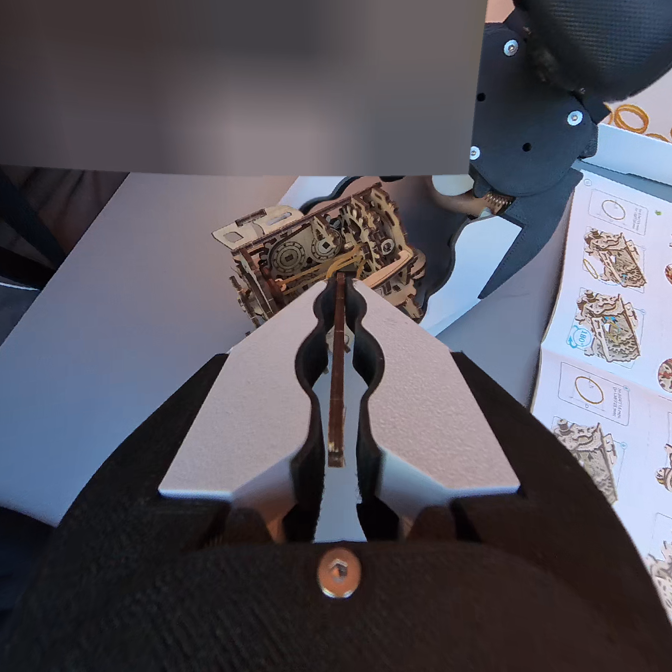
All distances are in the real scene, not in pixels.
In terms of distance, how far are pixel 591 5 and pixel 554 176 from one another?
9.1cm

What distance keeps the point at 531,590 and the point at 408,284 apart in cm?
16.6

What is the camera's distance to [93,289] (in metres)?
0.232

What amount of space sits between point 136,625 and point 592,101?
216 millimetres

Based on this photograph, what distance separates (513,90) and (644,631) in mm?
182

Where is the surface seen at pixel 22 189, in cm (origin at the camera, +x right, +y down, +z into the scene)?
(-19.7, -9.3, 23.4)

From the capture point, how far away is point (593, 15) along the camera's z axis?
81mm

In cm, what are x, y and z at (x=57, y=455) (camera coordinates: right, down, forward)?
(-14.9, 6.2, 20.8)

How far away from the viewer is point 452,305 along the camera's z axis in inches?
7.79

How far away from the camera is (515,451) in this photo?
0.234 feet

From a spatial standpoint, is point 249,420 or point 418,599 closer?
point 418,599

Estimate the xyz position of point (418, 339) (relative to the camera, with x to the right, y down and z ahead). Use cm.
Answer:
(2.2, 0.0, 10.0)

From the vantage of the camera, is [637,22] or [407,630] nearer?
[407,630]

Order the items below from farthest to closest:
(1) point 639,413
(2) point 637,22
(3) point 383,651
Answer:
(1) point 639,413, (2) point 637,22, (3) point 383,651

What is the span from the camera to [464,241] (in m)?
0.184

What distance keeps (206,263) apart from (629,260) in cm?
29.5

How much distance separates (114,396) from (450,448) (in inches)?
8.16

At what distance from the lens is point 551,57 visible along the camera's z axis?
0.314 ft

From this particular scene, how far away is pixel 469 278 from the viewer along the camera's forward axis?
0.625 feet

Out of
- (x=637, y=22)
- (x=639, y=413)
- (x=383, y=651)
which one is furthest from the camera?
(x=639, y=413)

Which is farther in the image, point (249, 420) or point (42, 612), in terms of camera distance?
point (249, 420)

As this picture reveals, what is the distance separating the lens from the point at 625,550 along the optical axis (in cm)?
5.7

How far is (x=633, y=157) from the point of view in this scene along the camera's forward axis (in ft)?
0.866
